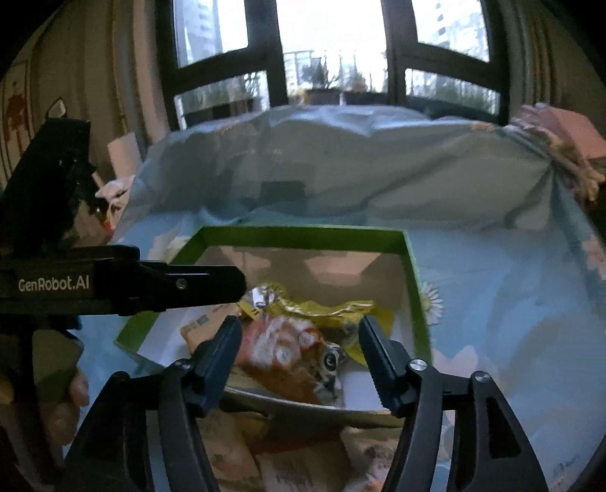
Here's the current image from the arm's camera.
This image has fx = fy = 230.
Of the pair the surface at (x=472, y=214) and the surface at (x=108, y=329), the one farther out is the surface at (x=472, y=214).
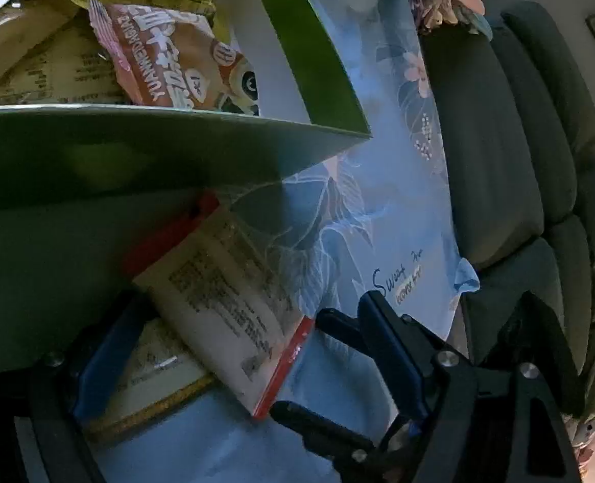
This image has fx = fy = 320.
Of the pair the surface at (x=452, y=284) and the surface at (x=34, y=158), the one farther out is the surface at (x=452, y=284).
